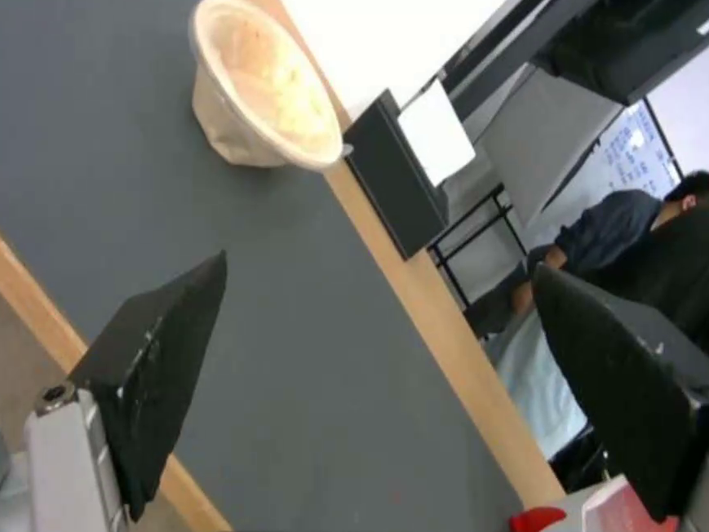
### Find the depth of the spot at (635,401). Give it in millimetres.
86 millimetres

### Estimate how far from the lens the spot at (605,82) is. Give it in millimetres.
723 millimetres

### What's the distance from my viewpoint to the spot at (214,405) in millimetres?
271 millimetres

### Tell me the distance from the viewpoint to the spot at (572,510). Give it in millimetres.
523 millimetres

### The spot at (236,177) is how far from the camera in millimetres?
397 millimetres

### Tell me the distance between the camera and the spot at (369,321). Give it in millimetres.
498 millimetres

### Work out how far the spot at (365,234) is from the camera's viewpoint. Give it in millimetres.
604 millimetres

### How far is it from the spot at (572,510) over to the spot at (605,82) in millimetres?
556 millimetres

